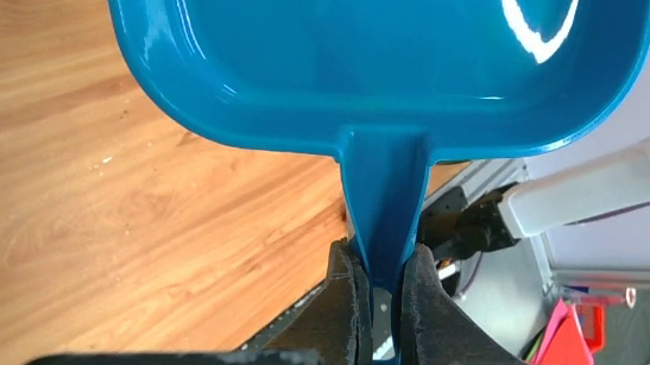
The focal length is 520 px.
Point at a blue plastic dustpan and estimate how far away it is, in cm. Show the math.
Pixel: (403, 36)
Opposite edges: (151, 96), (622, 96)
Apparent span = 622 - 151 = 471 px
True span ≈ 10.6 cm
Depth = focal length × true span / apparent span = 520 × 10.6 / 471 = 11.7 cm
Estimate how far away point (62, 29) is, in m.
0.41
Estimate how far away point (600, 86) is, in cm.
12.1
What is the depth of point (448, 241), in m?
0.67
